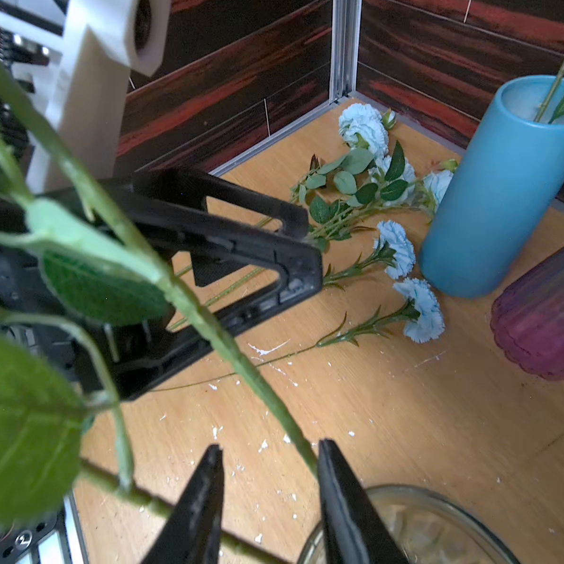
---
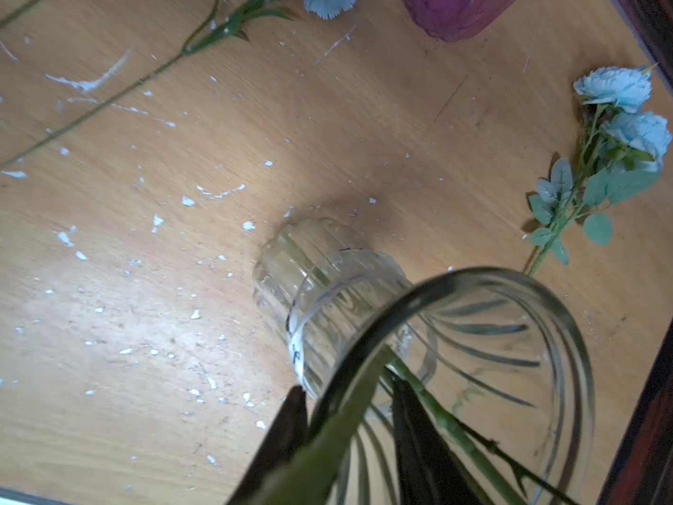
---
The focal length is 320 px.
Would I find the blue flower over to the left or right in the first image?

right

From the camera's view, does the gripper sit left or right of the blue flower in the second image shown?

left

